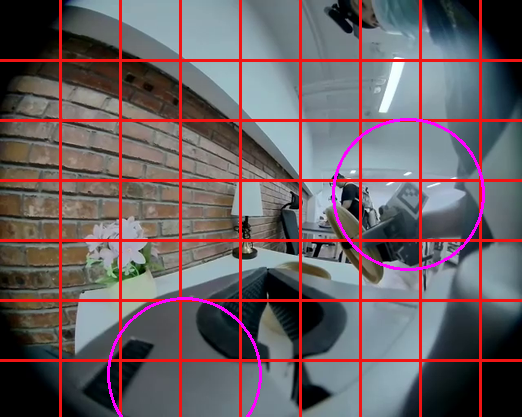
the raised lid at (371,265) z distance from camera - 18.1 centimeters
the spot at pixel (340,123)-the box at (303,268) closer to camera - The box at (303,268)
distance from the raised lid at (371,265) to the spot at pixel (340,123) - 347.5 centimeters
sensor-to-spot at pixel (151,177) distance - 30.7 centimeters
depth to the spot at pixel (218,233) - 57.0 centimeters
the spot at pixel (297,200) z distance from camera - 121.3 centimeters
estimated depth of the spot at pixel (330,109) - 199.7 centimeters
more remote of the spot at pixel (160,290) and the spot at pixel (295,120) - The spot at pixel (295,120)
